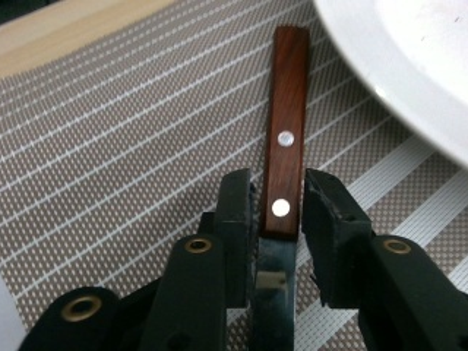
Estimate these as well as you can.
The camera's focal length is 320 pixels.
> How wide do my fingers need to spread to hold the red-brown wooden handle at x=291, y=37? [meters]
My estimate is 0.012m.
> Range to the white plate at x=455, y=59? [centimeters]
The depth is 14.1cm.
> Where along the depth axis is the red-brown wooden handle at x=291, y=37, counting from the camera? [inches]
Maybe 5.1in.
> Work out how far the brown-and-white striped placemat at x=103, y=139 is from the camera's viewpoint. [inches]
About 5.0in from the camera.
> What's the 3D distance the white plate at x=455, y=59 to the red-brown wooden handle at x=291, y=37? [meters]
I get 0.075m.
